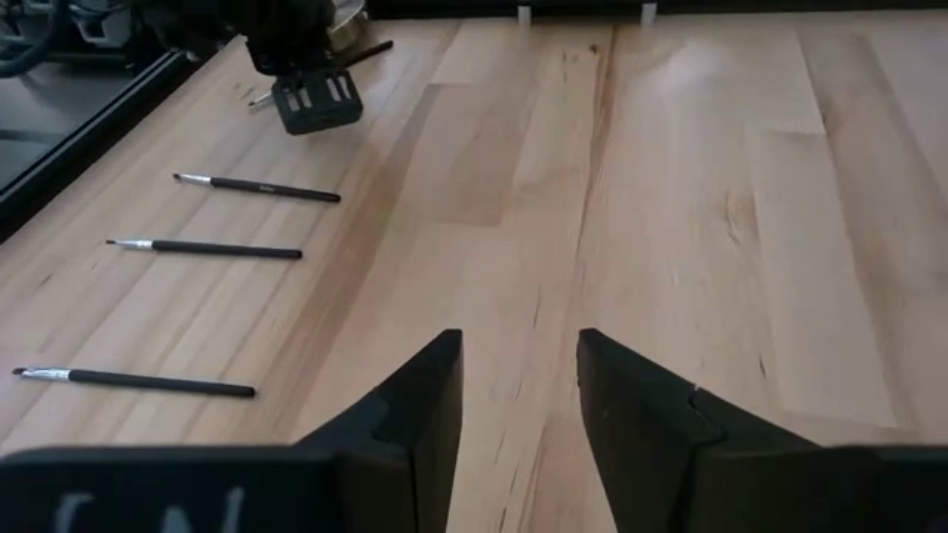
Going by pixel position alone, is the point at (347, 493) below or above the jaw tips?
The point at (347, 493) appears below the jaw tips in the photo.

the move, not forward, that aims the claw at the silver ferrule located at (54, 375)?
I'd say 23.5 cm left and 8.3 cm down.

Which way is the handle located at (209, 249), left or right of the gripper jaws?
From what I can see, left.

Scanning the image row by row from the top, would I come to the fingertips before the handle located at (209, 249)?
No.

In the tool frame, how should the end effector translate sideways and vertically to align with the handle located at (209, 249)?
It's 17.7 cm left and 3.3 cm down.

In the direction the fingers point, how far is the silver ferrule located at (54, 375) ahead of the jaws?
About 12.0 cm along the axis.

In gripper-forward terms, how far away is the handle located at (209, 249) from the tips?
18.5 cm along the approach axis.

